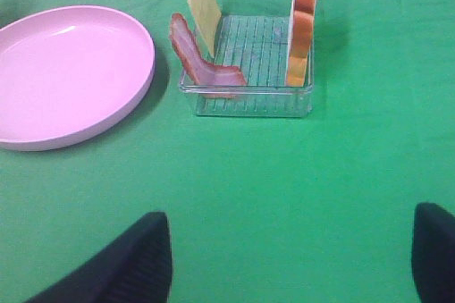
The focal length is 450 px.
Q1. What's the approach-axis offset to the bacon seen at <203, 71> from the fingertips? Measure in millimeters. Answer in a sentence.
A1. The bacon seen at <203, 71> lies ahead of the gripper tips, along the gripper axis, by 377 millimetres.

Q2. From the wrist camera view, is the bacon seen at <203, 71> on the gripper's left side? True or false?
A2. true

